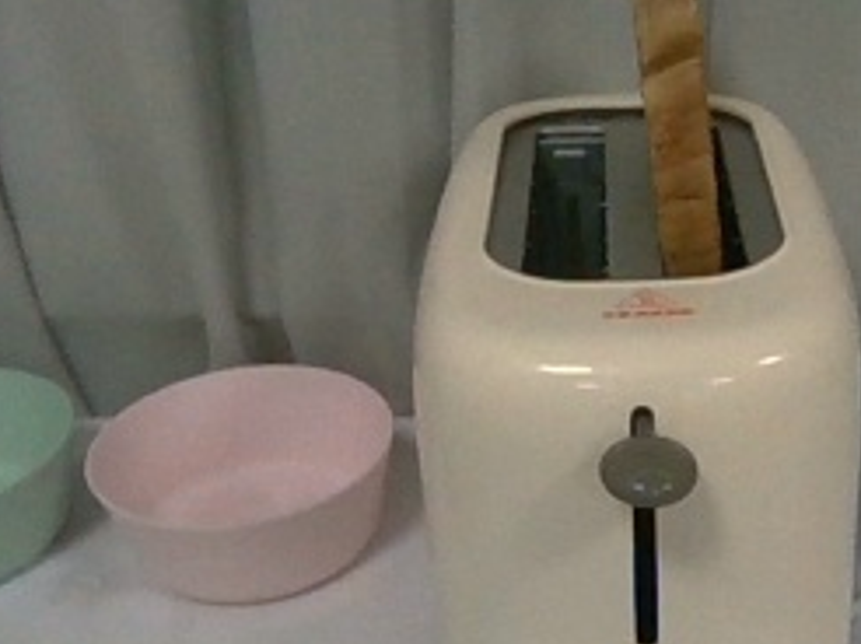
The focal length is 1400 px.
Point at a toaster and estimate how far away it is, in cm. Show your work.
Pixel: (642, 435)
Opposite edges: (421, 442), (859, 442)
Size in pixels = 859 - 421 = 438 px
True size ≈ 12.2 cm
Distance = focal length * true size / size in pixels = 1400 * 12.2 / 438 = 39.0 cm
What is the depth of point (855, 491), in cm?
40.5
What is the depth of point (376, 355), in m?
0.601
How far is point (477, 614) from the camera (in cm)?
40.5
